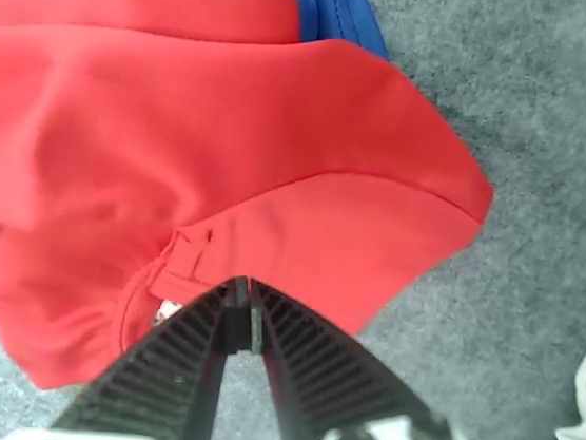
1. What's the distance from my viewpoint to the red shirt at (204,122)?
133 mm.
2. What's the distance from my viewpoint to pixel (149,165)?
131 mm.
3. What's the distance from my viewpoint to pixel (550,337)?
234 mm.
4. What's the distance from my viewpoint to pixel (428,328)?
231 mm.
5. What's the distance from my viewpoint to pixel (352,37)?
187 mm.
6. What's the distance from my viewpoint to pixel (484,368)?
237 mm.
